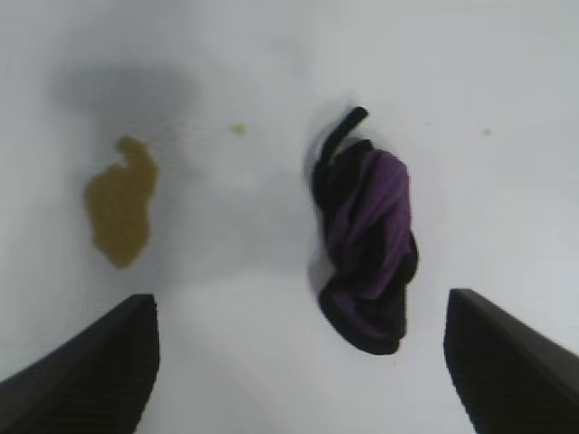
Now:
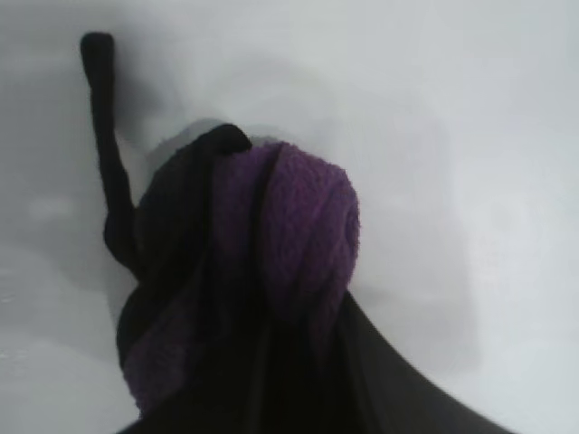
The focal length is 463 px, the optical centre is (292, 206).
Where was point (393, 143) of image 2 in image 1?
[560, 91]
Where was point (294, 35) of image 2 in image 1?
[520, 33]
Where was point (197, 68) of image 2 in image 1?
[472, 40]
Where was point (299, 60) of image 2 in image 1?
[521, 44]
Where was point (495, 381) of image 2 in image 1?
out of view
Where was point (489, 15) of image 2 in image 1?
out of view
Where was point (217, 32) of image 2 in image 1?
[485, 25]
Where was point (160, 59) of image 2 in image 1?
[455, 33]
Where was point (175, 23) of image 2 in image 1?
[466, 19]
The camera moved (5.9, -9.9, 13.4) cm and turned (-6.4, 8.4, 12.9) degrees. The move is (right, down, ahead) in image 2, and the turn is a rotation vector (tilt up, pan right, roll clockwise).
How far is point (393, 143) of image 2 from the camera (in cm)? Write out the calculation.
Match in image 1: (560, 91)
Lens distortion: small
Corrected for the turn = (560, 91) rotated by (6.4, -8.4, -12.9) degrees = (449, -5)
Disparity in y = -5 - 143 = -148 px
Pixels from centre = -5 - 206 = -211 px
Depth = (focal length * move down - pixels from centre * move ahead) / disparity = (463 * (-9.9) - (-211) * 13.4) / (-148) = (-4583.7 - (-2827.4)) / (-148) = -1756.3 / (-148) = 11.9 cm
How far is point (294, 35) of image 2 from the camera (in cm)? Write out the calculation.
Match in image 1: (520, 33)
Lens distortion: small
Corrected for the turn = (520, 33) rotated by (6.4, -8.4, -12.9) degrees = (402, -57)
Disparity in x = 402 - 294 = 108 px
Pixels from centre = 402 - 292 = 110 px
Depth = (focal length * move right - pixels from centre * move ahead) / disparity = (463 * 5.9 - 110 * 13.4) / 108 = (2731.7 - 1474) / 108 = 1257.7 / 108 = 11.6 cm
